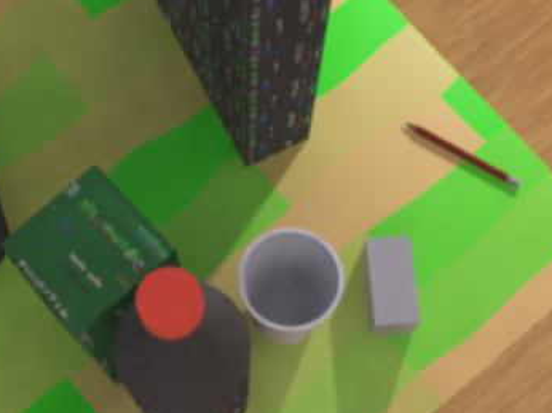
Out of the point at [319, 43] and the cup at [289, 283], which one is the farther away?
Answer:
the cup at [289, 283]
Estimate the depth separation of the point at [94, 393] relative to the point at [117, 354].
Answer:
0.183 m
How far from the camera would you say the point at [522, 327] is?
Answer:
0.791 m
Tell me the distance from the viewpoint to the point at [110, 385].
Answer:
0.768 m
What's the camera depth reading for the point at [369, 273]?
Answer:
0.764 m
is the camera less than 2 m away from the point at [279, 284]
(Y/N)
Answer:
Y
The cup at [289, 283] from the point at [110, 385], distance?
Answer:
0.149 m
